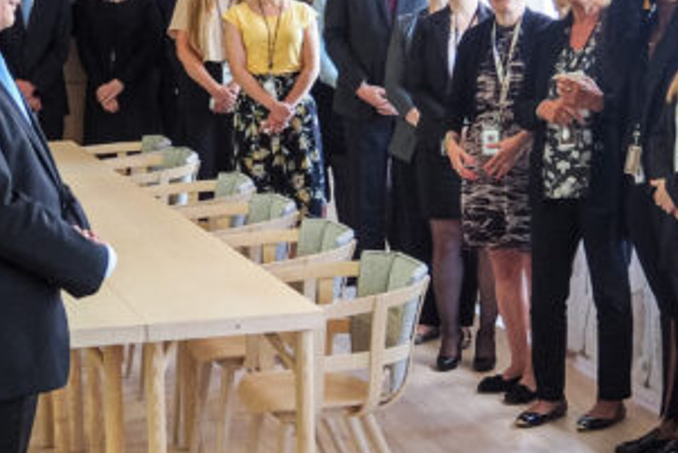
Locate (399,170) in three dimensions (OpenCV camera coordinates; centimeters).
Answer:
(32, -29, 878)

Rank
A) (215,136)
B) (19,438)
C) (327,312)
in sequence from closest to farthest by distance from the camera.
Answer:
(19,438) → (327,312) → (215,136)

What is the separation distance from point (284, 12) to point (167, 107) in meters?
2.73

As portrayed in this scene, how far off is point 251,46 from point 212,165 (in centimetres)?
199

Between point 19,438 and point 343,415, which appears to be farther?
point 343,415

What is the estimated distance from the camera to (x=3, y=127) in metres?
3.90

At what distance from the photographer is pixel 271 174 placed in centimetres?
899

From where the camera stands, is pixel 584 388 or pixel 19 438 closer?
pixel 19 438

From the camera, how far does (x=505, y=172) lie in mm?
7405

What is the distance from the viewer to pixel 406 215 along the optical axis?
8.76m

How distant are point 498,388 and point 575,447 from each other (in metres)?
0.90

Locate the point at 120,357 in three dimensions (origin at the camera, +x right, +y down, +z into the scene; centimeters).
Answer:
(-66, 39, 508)

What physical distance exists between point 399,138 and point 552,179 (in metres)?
1.69

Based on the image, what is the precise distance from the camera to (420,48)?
806cm

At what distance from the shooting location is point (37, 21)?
11.4 metres

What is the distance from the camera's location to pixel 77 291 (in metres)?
4.01

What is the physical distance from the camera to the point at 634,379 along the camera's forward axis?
775 centimetres

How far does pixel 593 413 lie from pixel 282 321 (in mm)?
2744

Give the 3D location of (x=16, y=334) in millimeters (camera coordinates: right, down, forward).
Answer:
(-754, 253, 3953)

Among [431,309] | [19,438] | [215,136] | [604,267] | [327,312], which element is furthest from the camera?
[215,136]

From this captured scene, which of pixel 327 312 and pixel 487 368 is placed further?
pixel 487 368

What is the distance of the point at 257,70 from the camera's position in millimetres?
8994

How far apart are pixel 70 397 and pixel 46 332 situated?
273 centimetres
